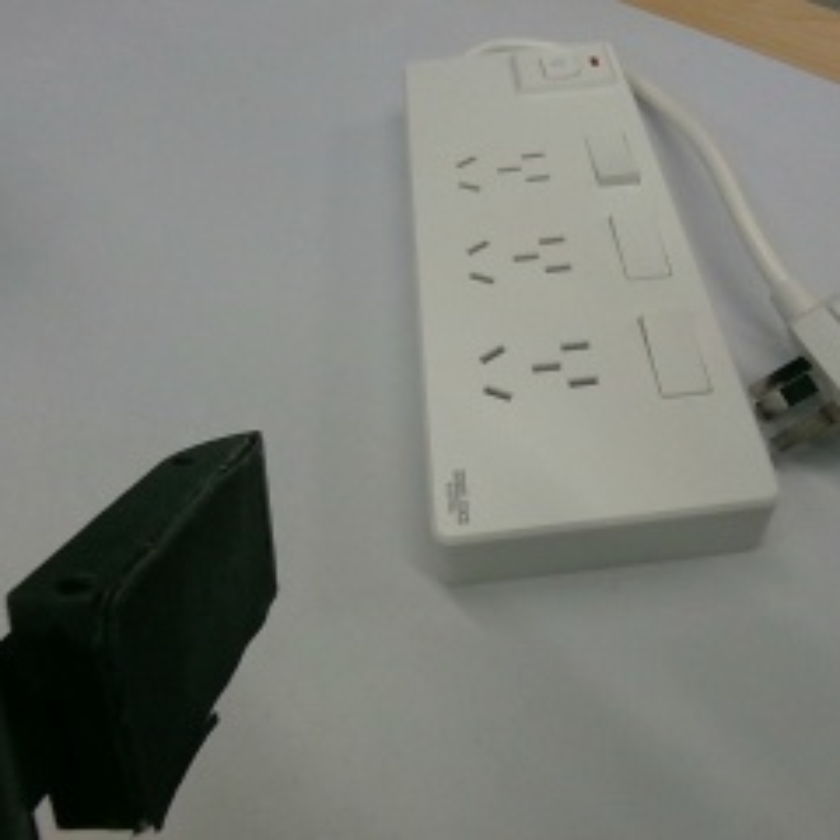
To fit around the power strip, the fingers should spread 3.3 inches.
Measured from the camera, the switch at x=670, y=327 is 8.5 inches away.
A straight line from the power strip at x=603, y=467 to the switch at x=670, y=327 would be 2.0 inches long.
